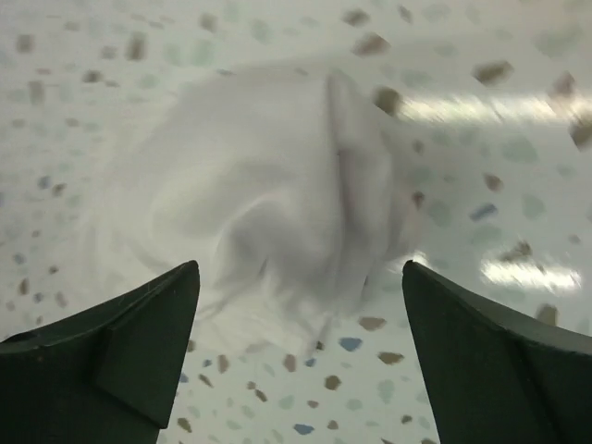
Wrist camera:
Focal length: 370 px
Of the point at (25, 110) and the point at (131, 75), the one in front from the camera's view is the point at (131, 75).
